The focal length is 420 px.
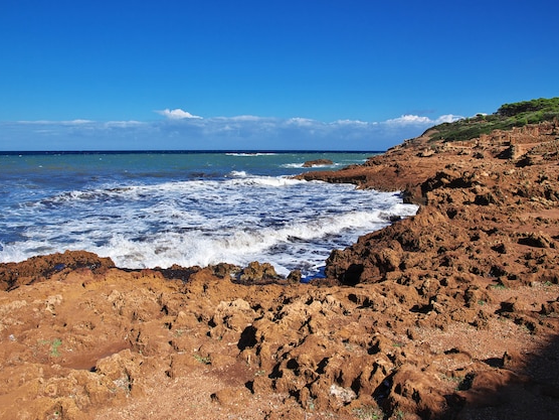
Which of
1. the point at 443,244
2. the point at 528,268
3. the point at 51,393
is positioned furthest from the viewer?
the point at 443,244

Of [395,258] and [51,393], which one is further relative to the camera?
[395,258]

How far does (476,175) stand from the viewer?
15355mm

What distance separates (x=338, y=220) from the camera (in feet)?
48.7

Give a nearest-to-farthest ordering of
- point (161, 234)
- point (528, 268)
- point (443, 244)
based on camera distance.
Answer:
point (528, 268), point (443, 244), point (161, 234)

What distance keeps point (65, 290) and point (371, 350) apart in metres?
4.54

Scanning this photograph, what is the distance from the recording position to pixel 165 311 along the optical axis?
616 cm

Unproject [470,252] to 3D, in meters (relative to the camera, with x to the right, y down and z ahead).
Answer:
(3.74, 0.83, 8.35)

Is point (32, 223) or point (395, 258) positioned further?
point (32, 223)

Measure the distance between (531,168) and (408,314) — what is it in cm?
1664

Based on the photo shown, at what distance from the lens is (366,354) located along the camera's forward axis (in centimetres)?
478

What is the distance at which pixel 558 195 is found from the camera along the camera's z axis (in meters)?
12.8

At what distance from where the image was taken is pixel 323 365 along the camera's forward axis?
14.8 ft

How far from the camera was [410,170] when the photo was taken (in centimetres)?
2591

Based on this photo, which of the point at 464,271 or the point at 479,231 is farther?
the point at 479,231

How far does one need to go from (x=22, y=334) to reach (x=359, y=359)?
4.09 metres

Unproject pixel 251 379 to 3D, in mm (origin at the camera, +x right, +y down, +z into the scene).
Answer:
(-297, 1809, 4549)

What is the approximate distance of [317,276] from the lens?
937 centimetres

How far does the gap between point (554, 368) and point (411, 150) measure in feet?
129

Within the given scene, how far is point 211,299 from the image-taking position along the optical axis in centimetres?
671

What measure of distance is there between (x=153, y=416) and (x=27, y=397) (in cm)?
119

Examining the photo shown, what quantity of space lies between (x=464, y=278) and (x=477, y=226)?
3983mm

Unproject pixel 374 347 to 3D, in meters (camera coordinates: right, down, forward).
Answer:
(1.09, 1.58, 4.88)
